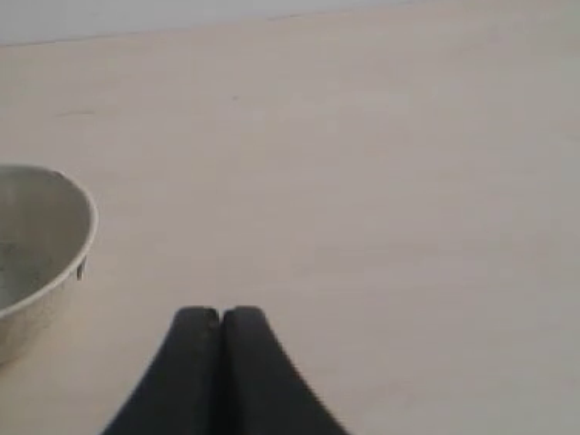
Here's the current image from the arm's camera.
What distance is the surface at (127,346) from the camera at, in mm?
about 361 mm
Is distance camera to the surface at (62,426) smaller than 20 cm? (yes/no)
no
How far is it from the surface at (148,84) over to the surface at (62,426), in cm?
about 31.6 cm
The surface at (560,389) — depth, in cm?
about 34.3 cm
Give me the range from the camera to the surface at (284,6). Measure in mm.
about 669 mm
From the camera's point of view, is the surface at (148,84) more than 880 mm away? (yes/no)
no
